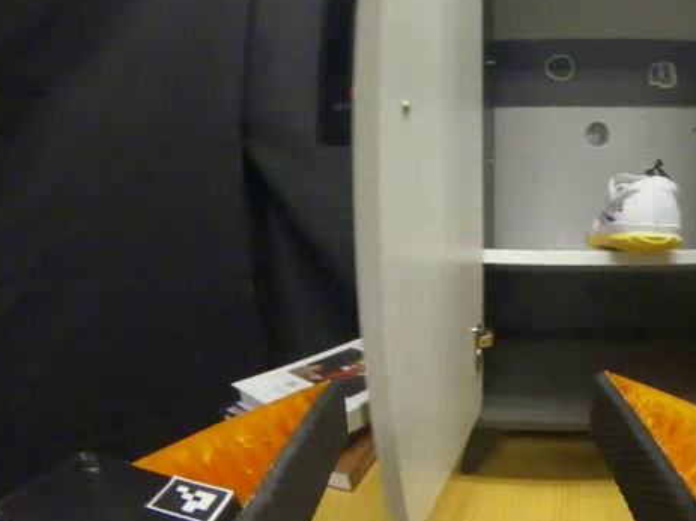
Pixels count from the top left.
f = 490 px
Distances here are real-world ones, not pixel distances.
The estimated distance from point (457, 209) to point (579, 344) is 15 inches.
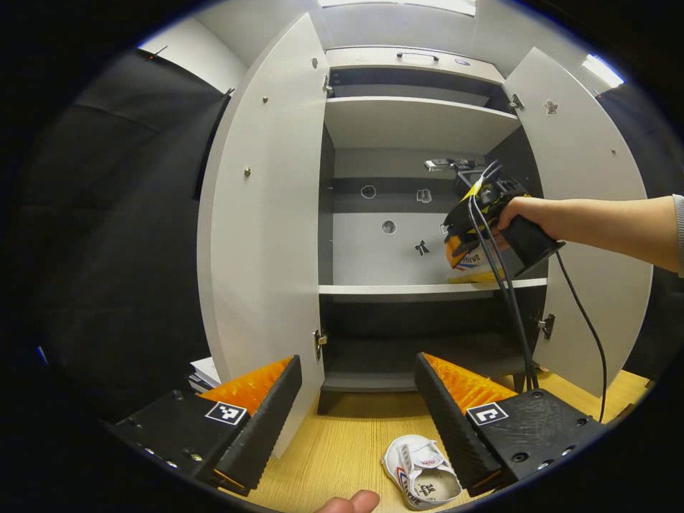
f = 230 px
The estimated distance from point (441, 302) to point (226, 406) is 24 inches.
